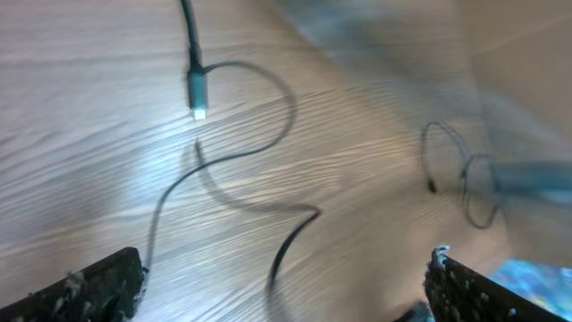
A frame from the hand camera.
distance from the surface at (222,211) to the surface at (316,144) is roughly 21.3cm
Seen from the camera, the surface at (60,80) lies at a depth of 37.7cm.
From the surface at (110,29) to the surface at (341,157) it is 43.0cm.
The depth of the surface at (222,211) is 45.9cm.
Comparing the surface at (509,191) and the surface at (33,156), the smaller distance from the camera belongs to the surface at (33,156).
